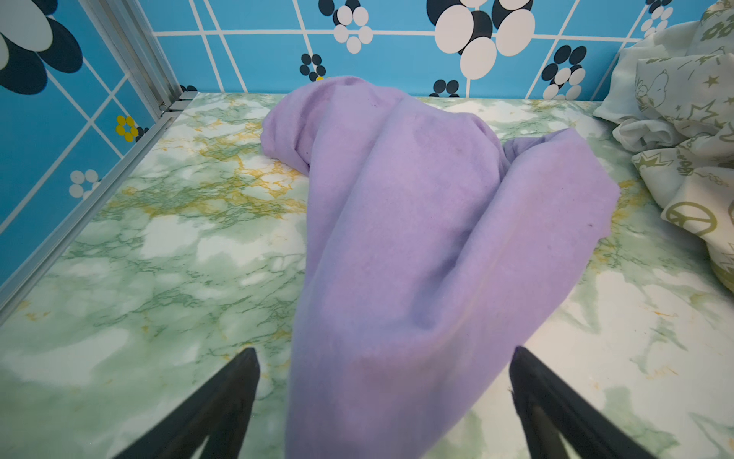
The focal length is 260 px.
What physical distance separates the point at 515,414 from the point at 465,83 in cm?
41.5

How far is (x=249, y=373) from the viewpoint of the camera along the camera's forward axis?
9.0cm

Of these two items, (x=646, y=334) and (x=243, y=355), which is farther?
(x=646, y=334)

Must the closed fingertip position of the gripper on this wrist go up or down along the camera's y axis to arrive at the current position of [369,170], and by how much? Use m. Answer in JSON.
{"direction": "up", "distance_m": 0.076}

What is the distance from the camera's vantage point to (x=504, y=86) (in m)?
0.429

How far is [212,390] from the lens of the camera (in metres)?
0.071

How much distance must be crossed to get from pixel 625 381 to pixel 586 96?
0.457m

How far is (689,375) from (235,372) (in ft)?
0.861

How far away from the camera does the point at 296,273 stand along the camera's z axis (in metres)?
0.197

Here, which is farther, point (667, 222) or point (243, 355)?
point (667, 222)

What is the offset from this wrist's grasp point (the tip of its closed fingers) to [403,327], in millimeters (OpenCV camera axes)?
(9, -7, 10)

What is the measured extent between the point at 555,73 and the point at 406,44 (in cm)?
25.2

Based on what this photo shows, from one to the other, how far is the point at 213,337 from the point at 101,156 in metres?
0.306

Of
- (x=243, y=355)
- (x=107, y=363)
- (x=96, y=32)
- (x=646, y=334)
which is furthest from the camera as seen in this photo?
(x=96, y=32)

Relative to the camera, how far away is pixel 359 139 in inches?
8.17

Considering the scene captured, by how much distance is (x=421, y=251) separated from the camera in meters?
0.144

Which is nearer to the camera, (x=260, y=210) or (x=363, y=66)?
(x=260, y=210)

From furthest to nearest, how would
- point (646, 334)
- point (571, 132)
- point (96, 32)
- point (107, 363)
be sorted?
1. point (96, 32)
2. point (571, 132)
3. point (646, 334)
4. point (107, 363)

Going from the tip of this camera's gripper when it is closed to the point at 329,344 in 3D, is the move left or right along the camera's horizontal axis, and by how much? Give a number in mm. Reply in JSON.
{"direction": "left", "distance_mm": 19}

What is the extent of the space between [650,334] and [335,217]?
0.232m

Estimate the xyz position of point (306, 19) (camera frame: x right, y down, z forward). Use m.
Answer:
(-0.104, -0.245, 0.348)

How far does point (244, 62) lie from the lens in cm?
37.8

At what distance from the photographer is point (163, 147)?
0.925 ft

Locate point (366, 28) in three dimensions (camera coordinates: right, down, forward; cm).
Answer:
(-2.4, -24.1, 36.1)

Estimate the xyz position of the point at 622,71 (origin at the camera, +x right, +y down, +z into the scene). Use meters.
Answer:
(0.358, -0.197, 0.384)

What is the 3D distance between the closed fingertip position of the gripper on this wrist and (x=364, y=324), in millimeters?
14

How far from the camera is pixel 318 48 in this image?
37.3 centimetres
